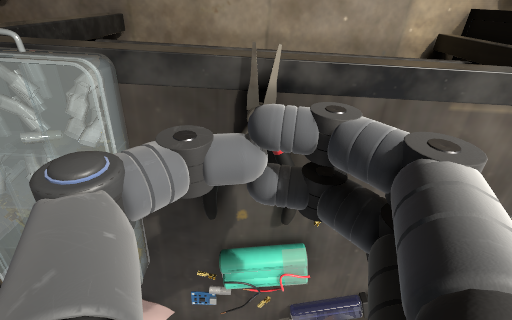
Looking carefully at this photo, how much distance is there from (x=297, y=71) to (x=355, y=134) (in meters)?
0.070

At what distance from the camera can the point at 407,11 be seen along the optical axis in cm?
43.8

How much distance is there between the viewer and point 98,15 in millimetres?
379

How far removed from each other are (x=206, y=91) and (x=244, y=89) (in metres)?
0.022

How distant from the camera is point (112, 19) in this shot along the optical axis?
406 millimetres

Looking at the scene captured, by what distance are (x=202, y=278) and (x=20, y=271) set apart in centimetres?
20.3

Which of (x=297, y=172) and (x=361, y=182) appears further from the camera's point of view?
(x=361, y=182)

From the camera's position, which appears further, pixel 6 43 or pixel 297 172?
pixel 6 43

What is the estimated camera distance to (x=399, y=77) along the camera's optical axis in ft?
0.529

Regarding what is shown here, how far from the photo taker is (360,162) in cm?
10.1

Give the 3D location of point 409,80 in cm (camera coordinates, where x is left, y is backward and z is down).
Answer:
(-8.7, -16.2, -4.5)

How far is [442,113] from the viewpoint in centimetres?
17.2

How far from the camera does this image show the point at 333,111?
0.374 feet

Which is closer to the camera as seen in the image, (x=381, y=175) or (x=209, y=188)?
(x=381, y=175)

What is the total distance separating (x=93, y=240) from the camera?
6.7 centimetres

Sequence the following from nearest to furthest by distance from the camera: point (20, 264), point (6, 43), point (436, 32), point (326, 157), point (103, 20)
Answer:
point (20, 264)
point (326, 157)
point (6, 43)
point (103, 20)
point (436, 32)

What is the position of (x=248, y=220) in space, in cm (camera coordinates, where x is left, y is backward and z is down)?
(0.6, -21.4, 4.6)

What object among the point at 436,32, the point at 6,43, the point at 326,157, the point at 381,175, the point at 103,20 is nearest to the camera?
the point at 381,175

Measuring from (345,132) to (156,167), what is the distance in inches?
2.78

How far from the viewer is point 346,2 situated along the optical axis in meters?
0.432

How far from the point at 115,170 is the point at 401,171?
9.1cm

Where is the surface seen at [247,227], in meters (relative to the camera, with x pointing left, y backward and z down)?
(0.007, -0.218, 0.052)

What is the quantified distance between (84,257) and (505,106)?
0.222 m
